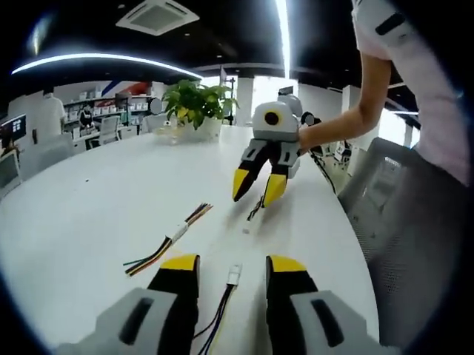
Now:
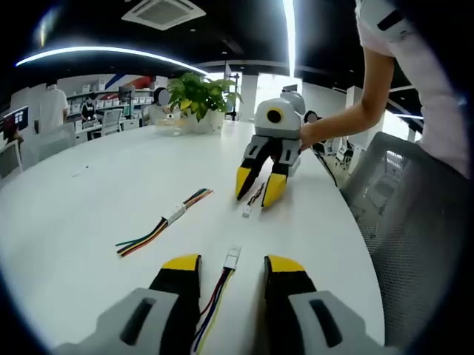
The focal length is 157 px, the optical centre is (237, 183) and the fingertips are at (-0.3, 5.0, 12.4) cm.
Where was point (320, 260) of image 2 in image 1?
[320, 266]
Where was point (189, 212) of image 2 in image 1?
[191, 229]
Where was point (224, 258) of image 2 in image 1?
[226, 275]
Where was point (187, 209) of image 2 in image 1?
[189, 226]
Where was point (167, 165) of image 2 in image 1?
[166, 178]
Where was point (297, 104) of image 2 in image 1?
[294, 106]
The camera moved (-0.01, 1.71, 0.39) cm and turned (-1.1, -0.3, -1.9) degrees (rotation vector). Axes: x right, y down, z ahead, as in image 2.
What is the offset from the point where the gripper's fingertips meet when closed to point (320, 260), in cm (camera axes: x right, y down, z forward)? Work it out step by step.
Same point in image 1: (320, 266)
Lens distortion: too large to triangulate
Depth by eye ≈ 13.1 cm
Right of the camera ≈ 8.6 cm
Down from the camera ≈ 8.0 cm
From the fingertips = (right, down, depth) - fingertips = (8.6, 8.0, 13.1) - (-0.3, 5.0, 12.4) = (8.9, 3.0, 0.7) cm
Would the fingertips close on that exact spot? no
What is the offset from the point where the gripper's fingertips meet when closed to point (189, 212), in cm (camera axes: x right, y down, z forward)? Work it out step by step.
Same point in image 1: (191, 229)
Lens distortion: too large to triangulate
Depth by eye ≈ 18.8 cm
Right of the camera ≈ -6.0 cm
Down from the camera ≈ 3.7 cm
From the fingertips = (right, down, depth) - fingertips = (-6.0, 3.7, 18.8) - (-0.3, 5.0, 12.4) = (-5.7, -1.3, 6.4) cm
Would the fingertips close on that exact spot? no
